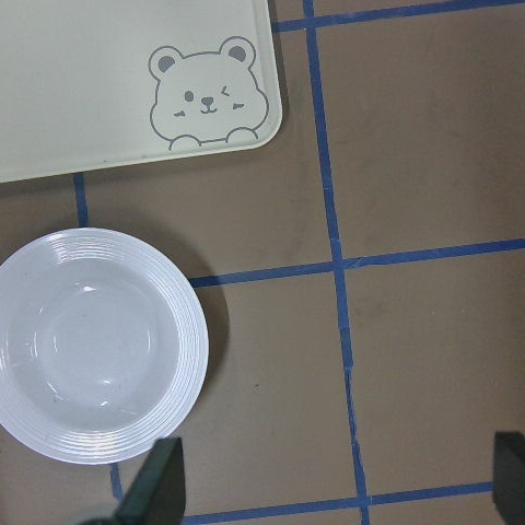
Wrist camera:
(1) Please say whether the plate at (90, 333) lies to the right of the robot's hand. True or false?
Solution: false
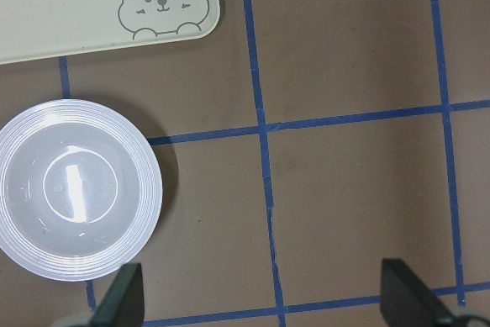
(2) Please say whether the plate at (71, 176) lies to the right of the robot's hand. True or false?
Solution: false
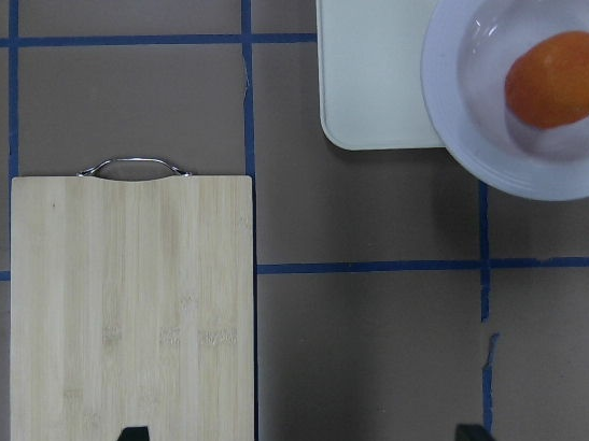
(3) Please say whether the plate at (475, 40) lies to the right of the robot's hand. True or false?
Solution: true
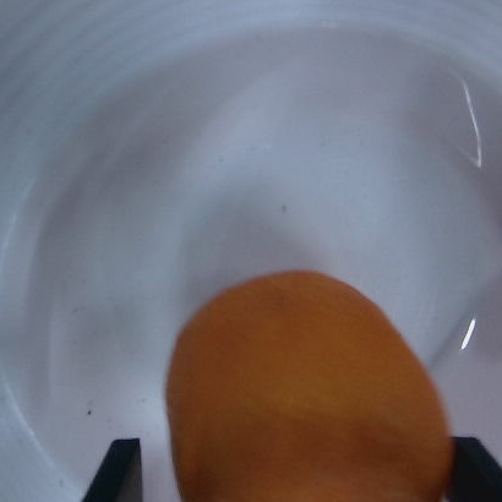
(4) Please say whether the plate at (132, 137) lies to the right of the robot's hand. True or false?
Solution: false
